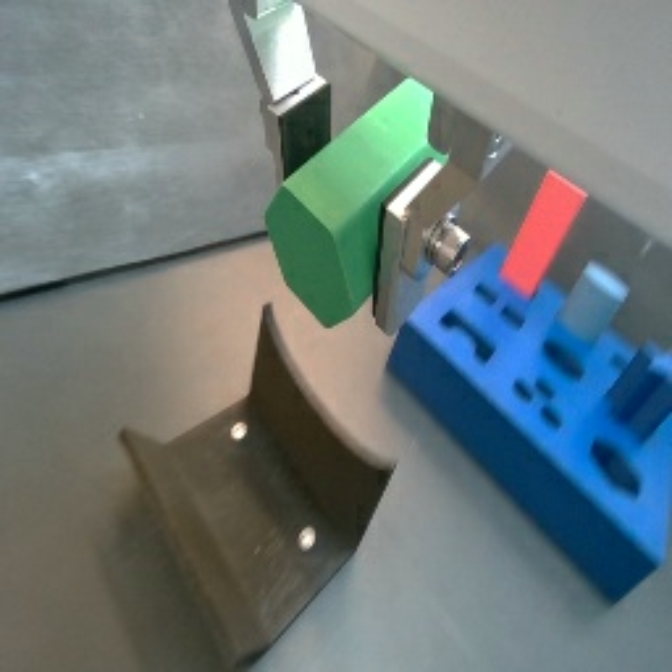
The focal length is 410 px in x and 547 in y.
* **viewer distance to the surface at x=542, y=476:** 12.6 inches.
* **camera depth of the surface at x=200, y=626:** 8.9 inches.
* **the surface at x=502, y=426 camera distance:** 13.1 inches.
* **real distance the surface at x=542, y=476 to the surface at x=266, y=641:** 9.0 inches.
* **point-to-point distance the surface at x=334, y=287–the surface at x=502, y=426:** 10.0 inches.
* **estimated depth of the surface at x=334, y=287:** 5.1 inches.
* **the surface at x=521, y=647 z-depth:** 10.6 inches.
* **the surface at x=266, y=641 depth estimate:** 8.7 inches.
